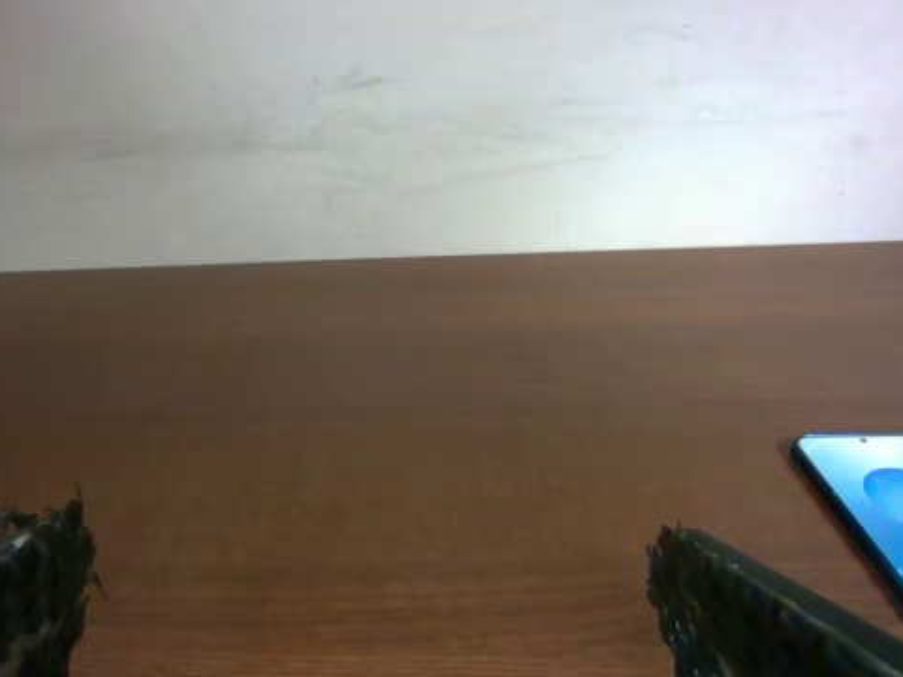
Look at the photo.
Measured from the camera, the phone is 12.4 in away.
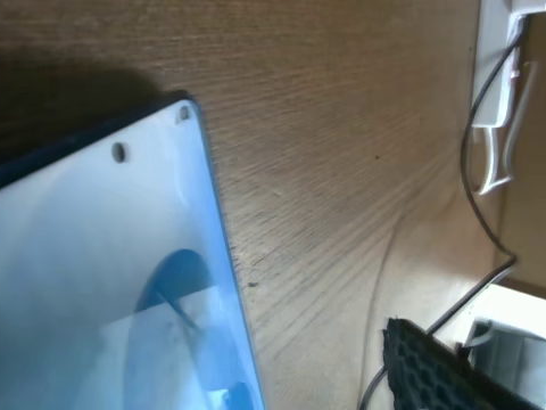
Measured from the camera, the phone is 2.9 in away.
